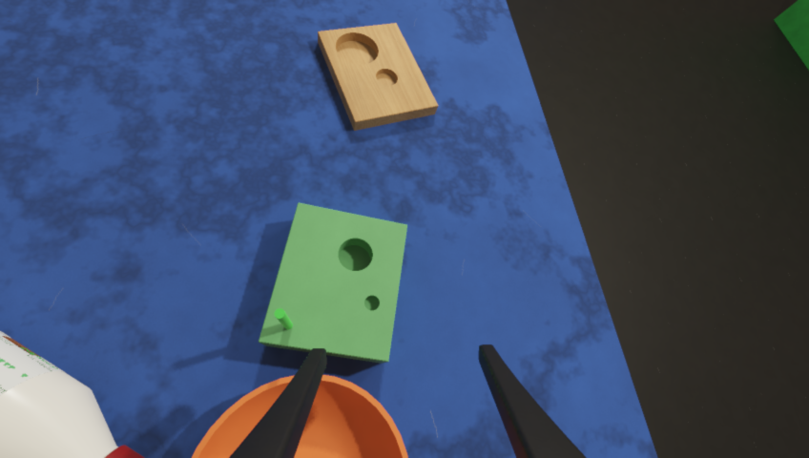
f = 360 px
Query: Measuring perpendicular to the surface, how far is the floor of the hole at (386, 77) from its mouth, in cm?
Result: Roughly 0.5 cm.
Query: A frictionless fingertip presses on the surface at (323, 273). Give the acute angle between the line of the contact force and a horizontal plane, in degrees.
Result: Roughly 90°.
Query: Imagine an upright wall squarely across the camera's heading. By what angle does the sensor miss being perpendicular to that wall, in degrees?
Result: Roughly 25°.
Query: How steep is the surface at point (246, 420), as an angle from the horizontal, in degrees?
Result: Roughly 50°.
